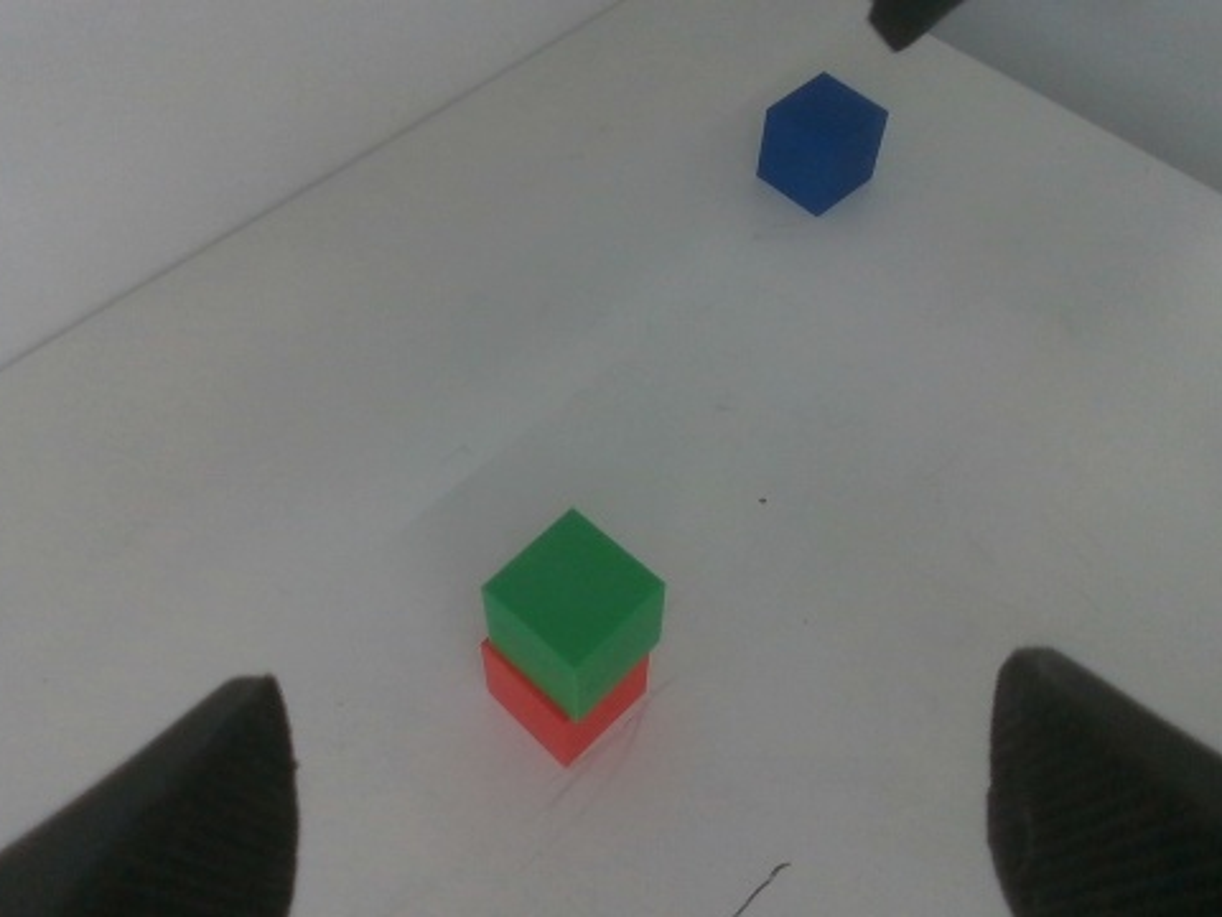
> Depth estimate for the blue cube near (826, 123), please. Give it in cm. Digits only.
68.3
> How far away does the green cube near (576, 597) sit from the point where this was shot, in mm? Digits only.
437
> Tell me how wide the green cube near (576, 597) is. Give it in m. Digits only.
0.064
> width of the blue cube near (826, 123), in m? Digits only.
0.077
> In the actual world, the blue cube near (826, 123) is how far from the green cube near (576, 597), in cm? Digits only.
37.8
